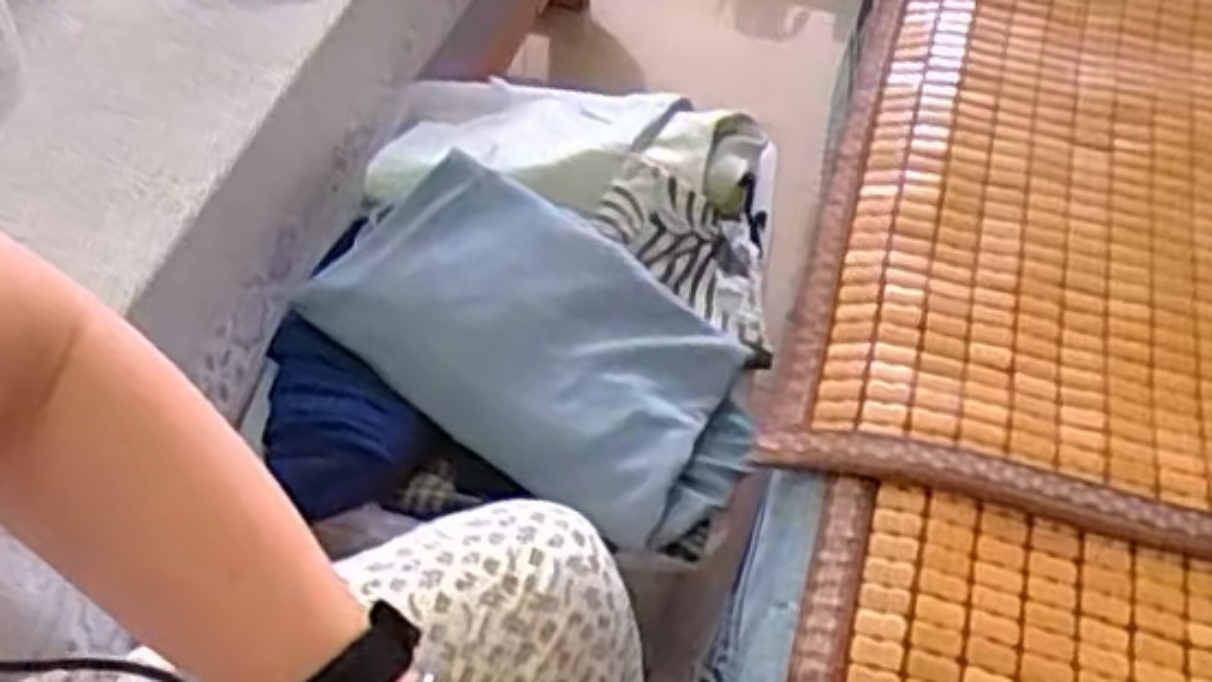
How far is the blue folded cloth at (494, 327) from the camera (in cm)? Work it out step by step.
Endpoints: (378, 219), (726, 504)
Real size ≈ 31.4 cm
Size in pixels = √((726 - 378)² + (504 - 219)²) = 450 px
Focal length ≈ 1290 px
Depth = focal length × real size / size in pixels = 1290 × 31.4 / 450 = 90.0 cm
